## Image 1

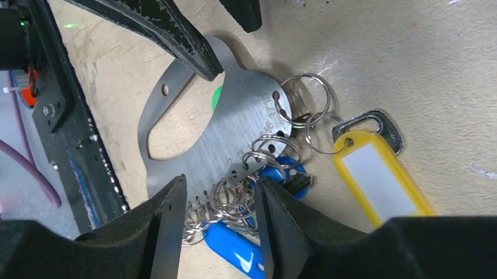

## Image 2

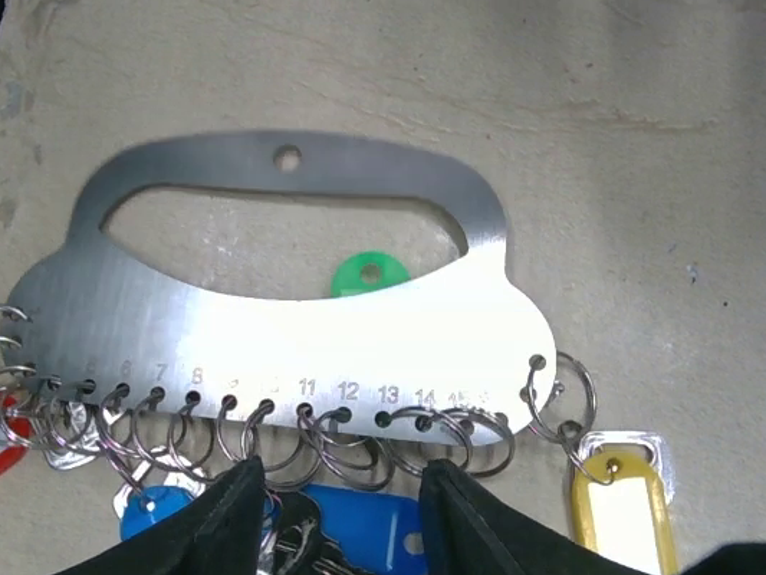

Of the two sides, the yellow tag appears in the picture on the right.
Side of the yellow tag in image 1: right.
